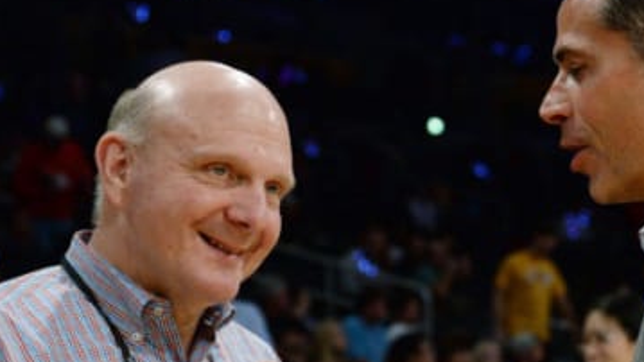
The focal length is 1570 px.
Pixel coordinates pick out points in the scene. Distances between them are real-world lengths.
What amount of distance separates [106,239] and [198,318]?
0.62ft

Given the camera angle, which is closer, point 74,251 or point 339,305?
point 74,251

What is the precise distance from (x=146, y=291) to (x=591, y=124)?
74 centimetres

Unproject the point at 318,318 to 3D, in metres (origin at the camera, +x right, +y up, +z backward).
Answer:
(-0.03, -1.04, -11.98)

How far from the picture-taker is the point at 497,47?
20.7 meters

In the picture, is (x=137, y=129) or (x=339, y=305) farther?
(x=339, y=305)

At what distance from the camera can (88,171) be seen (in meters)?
10.3

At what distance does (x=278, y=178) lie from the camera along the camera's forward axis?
2.44 meters

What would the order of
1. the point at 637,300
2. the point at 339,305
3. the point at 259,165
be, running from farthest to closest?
the point at 339,305, the point at 637,300, the point at 259,165

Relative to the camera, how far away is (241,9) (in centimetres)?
1904

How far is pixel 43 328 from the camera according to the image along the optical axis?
2.36 m

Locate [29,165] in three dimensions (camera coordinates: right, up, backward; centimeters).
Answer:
(-181, 9, -993)

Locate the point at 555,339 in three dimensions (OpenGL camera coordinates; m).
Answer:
(1.84, -1.25, -12.33)

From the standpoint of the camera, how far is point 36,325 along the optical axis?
7.72 feet

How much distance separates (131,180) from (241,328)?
47 centimetres

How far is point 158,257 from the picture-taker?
2391 millimetres

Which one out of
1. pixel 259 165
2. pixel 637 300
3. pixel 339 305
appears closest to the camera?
pixel 259 165

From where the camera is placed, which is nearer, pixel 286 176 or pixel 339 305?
pixel 286 176

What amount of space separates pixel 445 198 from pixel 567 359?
285 centimetres

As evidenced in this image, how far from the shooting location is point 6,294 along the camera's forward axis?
2.40 meters

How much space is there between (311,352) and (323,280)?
348 cm

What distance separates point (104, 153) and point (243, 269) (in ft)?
0.92

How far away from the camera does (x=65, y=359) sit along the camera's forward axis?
2337 mm
